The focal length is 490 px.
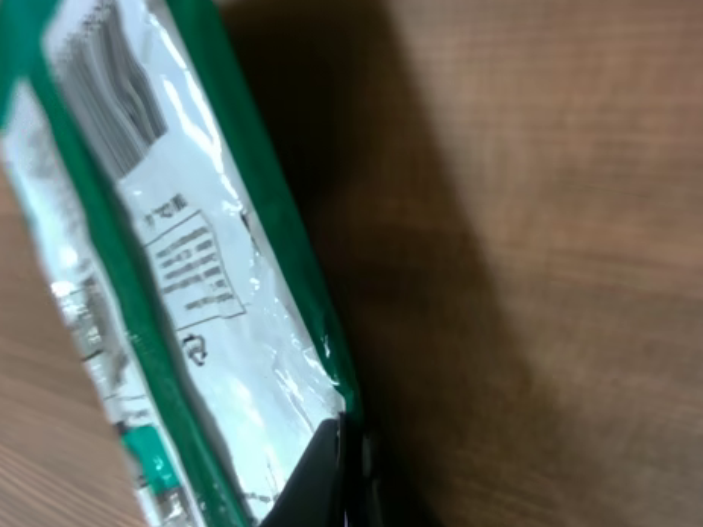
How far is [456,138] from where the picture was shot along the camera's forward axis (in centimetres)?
11.0

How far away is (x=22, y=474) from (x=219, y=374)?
0.200 metres

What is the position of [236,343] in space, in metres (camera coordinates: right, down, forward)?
(-0.025, 0.018, 0.109)

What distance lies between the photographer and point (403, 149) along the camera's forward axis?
0.380ft

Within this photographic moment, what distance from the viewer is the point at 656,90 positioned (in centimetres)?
9.1

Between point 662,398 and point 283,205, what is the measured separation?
0.087 metres

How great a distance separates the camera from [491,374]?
0.387 ft

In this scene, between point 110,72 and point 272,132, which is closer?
point 110,72

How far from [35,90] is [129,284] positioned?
0.178 ft

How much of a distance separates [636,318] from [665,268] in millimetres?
12

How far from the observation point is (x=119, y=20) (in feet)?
0.318

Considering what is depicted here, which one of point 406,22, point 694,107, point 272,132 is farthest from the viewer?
point 272,132

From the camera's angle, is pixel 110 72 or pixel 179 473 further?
pixel 179 473

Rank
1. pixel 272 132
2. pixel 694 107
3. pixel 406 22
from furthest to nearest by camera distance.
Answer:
pixel 272 132
pixel 406 22
pixel 694 107

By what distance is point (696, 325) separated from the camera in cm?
9.6

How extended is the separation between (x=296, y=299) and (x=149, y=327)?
54 mm

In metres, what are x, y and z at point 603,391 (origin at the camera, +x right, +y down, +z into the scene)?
(0.055, 0.028, 0.107)

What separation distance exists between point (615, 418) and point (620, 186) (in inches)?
1.98

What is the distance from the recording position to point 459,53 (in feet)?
0.346

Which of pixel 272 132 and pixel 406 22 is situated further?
pixel 272 132

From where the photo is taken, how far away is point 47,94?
4.78 inches

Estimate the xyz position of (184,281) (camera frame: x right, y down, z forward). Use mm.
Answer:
(-38, 4, 113)

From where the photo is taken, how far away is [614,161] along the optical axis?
0.096 meters
